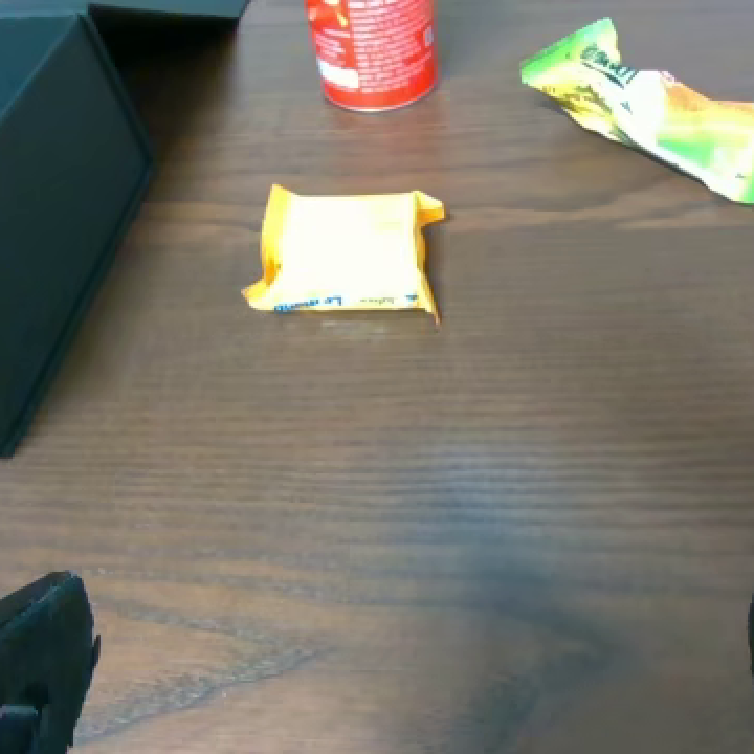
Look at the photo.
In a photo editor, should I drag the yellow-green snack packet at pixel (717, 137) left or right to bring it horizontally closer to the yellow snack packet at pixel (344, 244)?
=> left
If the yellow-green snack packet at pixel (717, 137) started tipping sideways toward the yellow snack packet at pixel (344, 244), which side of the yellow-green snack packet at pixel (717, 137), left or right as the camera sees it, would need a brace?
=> left
